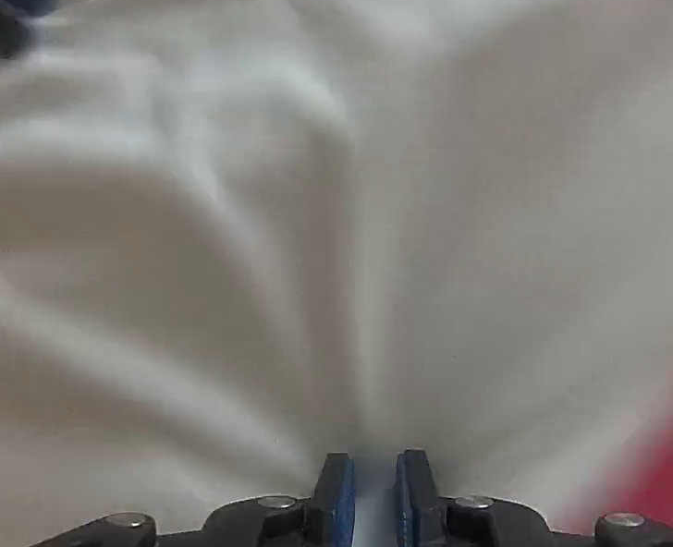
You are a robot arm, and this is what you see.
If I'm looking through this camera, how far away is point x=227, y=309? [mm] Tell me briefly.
From the lens, point x=227, y=309 is about 178 mm away.
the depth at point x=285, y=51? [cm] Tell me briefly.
Along the camera's viewing axis, point x=285, y=51 is 22.2 cm out.
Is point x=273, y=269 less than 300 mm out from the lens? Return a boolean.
True
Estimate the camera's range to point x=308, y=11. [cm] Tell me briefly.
Point x=308, y=11 lies at roughly 23.2 cm from the camera.
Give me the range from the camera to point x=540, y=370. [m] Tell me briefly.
The z-distance from the camera to point x=540, y=370 is 0.161 m.
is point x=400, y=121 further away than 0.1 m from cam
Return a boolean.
True
